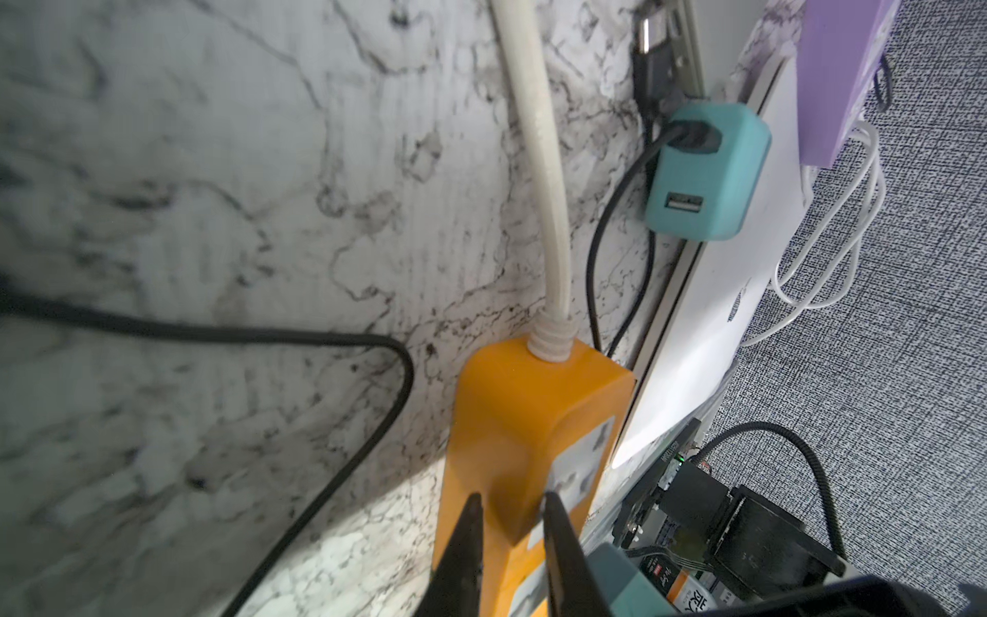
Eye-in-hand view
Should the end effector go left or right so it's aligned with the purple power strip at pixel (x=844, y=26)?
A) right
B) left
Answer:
A
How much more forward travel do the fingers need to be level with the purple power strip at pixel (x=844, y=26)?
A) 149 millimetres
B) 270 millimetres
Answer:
A
